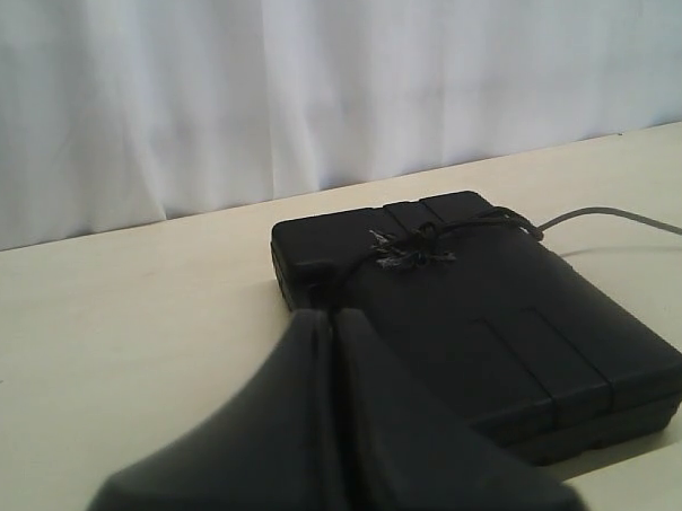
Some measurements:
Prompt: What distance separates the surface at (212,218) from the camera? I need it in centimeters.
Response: 69.7 cm.

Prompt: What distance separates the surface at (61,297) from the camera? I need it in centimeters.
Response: 55.2 cm.

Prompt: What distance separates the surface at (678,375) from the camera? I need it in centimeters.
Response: 35.1 cm.

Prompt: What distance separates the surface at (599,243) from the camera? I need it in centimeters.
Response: 59.7 cm.

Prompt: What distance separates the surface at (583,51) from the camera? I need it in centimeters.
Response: 80.5 cm.

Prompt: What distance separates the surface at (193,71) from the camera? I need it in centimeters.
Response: 61.6 cm.

